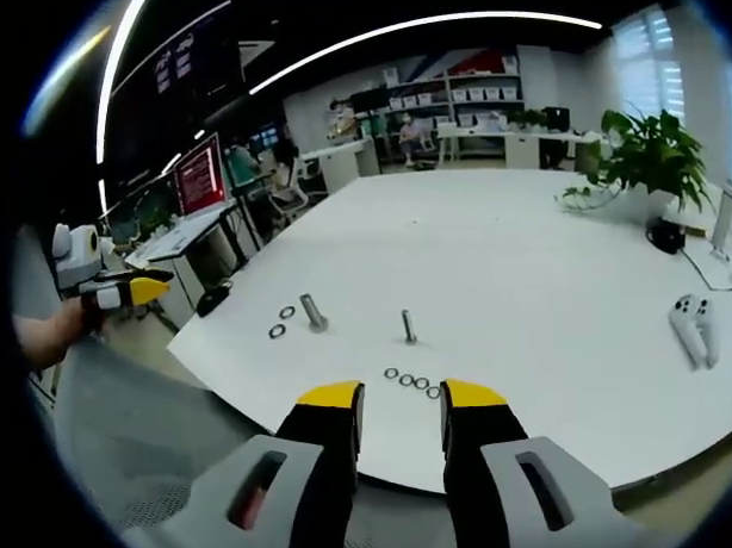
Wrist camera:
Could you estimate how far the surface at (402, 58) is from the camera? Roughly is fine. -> About 3.83 m
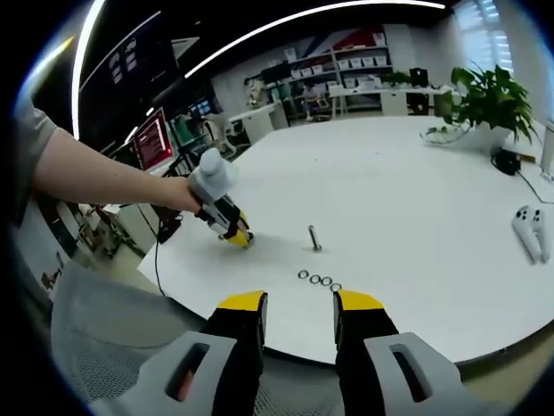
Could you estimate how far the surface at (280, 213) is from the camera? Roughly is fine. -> About 0.47 m
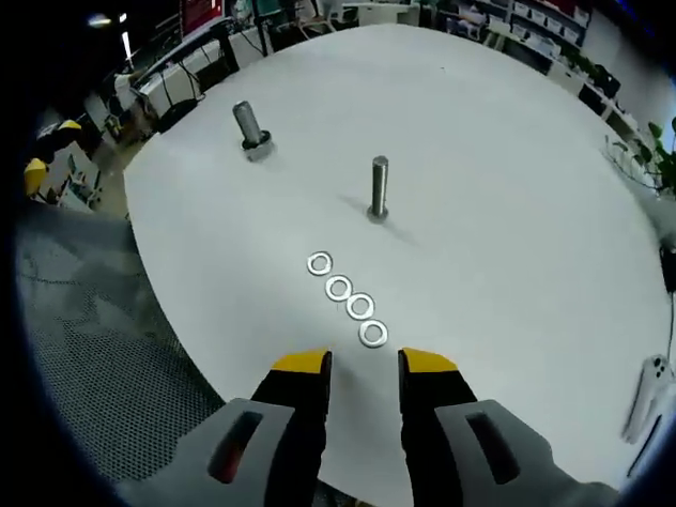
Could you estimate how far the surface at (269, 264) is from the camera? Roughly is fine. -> About 0.17 m
